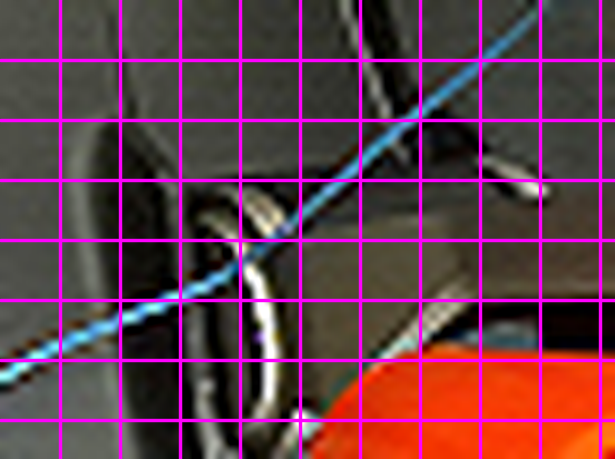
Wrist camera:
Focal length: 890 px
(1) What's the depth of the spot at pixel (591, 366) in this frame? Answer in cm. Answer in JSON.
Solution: {"value_cm": 13.5}
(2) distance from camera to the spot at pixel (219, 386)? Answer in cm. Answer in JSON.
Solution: {"value_cm": 40.3}
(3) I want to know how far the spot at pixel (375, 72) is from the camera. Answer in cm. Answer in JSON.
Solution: {"value_cm": 58.4}
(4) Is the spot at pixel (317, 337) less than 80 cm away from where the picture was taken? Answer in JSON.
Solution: {"value": true}
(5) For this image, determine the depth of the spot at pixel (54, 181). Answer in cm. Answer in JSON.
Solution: {"value_cm": 43.0}
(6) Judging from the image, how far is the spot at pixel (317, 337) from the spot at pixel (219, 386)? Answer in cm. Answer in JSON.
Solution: {"value_cm": 6.1}
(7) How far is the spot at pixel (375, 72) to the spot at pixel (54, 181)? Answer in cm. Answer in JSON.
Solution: {"value_cm": 24.2}
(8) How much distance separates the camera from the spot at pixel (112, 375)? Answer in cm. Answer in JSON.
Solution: {"value_cm": 41.9}
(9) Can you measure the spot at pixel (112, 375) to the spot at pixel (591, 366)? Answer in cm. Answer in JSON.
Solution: {"value_cm": 31.8}
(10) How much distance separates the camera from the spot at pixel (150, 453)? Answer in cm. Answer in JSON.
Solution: {"value_cm": 41.9}
